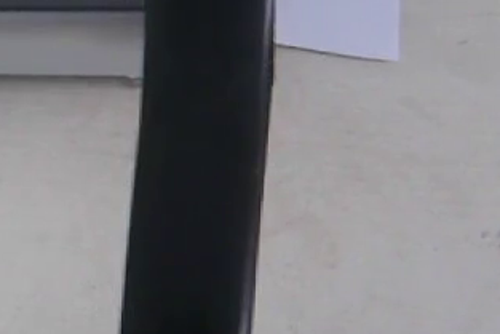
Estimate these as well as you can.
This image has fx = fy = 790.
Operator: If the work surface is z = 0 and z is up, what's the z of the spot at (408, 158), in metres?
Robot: 0.000 m
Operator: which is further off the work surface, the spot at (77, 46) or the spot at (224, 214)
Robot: The spot at (224, 214)
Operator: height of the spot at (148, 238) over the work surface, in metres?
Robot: 0.070 m
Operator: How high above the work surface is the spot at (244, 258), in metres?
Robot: 0.067 m
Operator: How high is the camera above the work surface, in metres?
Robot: 0.177 m
